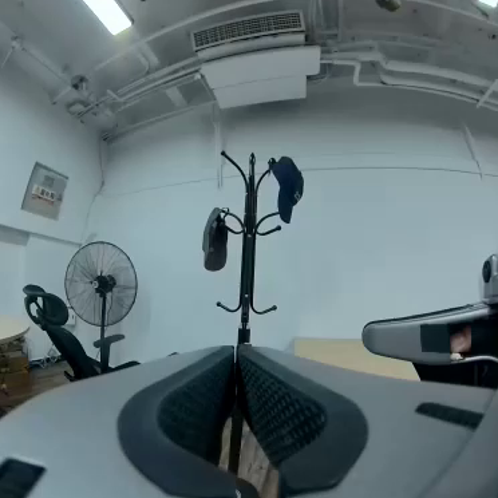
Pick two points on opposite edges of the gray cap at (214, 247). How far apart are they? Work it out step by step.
True size ≈ 30.6 cm
Edges: (213, 271), (217, 208)
Size in pixels = √((217 − 213)² + (271 − 208)²) = 63 px
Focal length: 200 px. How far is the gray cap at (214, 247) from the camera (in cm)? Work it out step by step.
Distance = focal length × true size / size in pixels = 200 × 30.6 / 63 = 97.1 cm
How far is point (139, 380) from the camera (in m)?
0.07
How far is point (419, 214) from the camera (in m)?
1.42
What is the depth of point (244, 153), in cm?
194.5
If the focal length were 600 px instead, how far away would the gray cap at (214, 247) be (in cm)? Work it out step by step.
Distance = focal length × true size / size in pixels = 600 × 30.6 / 63 = 291.4 cm
